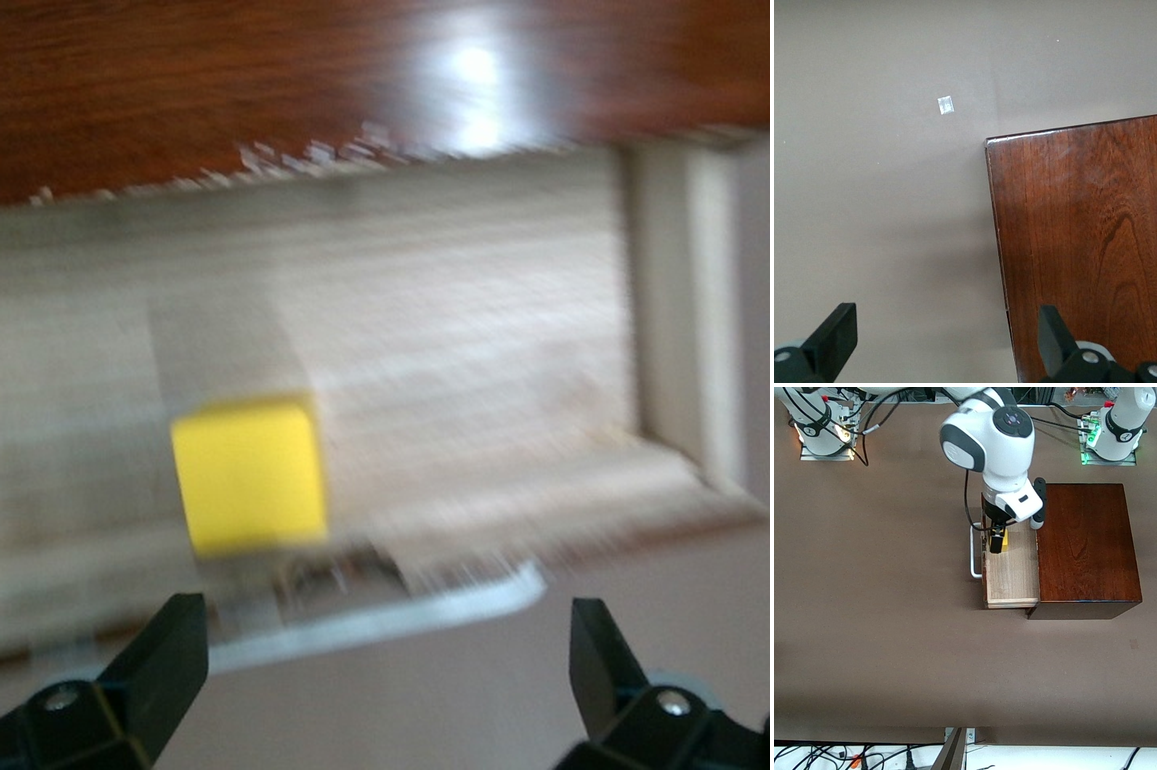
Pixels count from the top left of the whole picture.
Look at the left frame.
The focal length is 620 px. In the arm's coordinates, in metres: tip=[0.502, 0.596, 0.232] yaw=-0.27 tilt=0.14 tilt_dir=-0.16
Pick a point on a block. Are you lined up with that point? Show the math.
Block: at (248, 472)
Going straight down, the gripper lands at: (375, 512)
Offset right in the image ≈ -0.045 m
Offset up in the image ≈ 0.025 m
Image right, in the arm's axes = (cos(yaw), sin(yaw)) = (cos(-0.27), sin(-0.27)) = (0.964, -0.267)
Image up, in the arm's axes = (-sin(yaw), cos(yaw)) = (0.267, 0.964)
Move = offset right * image right + offset up * image up = -0.045 * (0.964, -0.267) + 0.025 * (0.267, 0.964) = (-0.037, 0.036) m
Goal = tip + move = (0.502, 0.596) + (-0.037, 0.036) = (0.465, 0.632) m
Distance to move = sqrt((-0.037)^2 + 0.036^2) = 0.052 m
Lined up (within 0.02 m)? 0.052 >= 0.02, so no
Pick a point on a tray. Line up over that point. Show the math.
Tray: at (464, 369)
Going straight down, the gripper lands at: (375, 512)
Offset right in the image ≈ 0.043 m
Offset up in the image ≈ 0.055 m
Image right, in the arm's axes = (cos(yaw), sin(yaw)) = (cos(-0.27), sin(-0.27)) = (0.964, -0.267)
Image up, in the arm's axes = (-sin(yaw), cos(yaw)) = (0.267, 0.964)
Move = offset right * image right + offset up * image up = 0.043 * (0.964, -0.267) + 0.055 * (0.267, 0.964) = (0.056, 0.042) m
Goal = tip + move = (0.502, 0.596) + (0.056, 0.042) = (0.558, 0.638) m
Distance to move = sqrt(0.056^2 + 0.042^2) = 0.070 m
Lined up already (within 0.02 m)? 0.070 >= 0.02, so no
